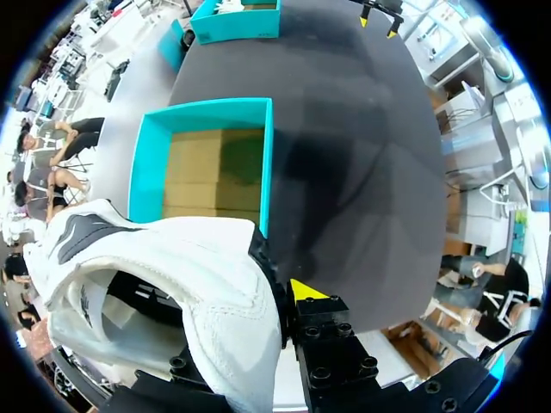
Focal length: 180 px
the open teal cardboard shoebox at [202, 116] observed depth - 349 millimeters.
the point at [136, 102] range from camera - 898 millimeters.
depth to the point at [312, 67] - 434 millimeters.
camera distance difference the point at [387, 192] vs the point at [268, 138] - 139 millimeters.
